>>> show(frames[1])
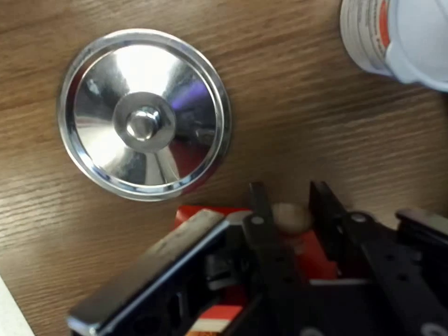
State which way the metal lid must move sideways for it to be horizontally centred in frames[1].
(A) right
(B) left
(A) right
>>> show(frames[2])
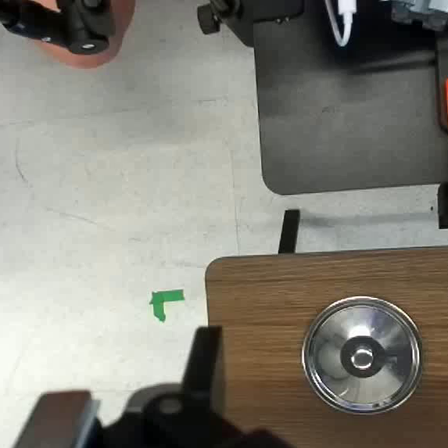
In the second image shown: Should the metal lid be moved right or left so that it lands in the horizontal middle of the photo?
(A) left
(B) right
(A) left
